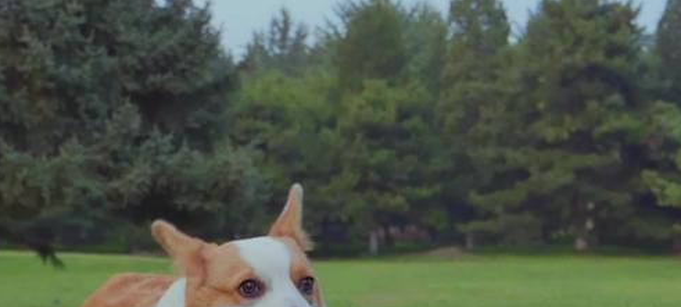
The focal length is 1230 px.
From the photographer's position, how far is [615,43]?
5277 centimetres

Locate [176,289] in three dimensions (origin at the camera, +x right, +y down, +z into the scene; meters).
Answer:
(-0.51, 0.42, 3.84)

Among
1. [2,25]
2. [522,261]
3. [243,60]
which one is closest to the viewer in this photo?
[2,25]

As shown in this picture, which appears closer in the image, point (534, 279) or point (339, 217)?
point (534, 279)

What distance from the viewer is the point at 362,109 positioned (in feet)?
179

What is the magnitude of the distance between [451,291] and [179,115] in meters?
12.4

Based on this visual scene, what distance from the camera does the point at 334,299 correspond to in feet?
90.4

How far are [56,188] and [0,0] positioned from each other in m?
2.93

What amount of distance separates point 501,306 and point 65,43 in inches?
421

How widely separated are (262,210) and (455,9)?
1598 inches

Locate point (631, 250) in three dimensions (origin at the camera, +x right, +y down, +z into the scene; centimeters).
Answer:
(1320, 439, 5507)

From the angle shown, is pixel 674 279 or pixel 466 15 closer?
pixel 674 279

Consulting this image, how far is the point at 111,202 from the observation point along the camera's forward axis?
61.8 feet

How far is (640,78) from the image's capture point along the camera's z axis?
54.7m

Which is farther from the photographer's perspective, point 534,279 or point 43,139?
point 534,279

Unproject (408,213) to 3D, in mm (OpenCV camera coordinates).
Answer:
(3104, 2722, 56071)

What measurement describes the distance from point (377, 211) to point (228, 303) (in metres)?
51.8

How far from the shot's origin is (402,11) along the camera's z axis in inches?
2803

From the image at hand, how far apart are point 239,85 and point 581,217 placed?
3508 cm

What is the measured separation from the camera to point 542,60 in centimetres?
5358

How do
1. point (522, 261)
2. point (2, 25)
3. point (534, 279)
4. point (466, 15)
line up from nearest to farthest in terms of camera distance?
point (2, 25) → point (534, 279) → point (522, 261) → point (466, 15)

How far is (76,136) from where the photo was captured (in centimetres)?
1872

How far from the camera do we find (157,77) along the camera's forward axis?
1981cm
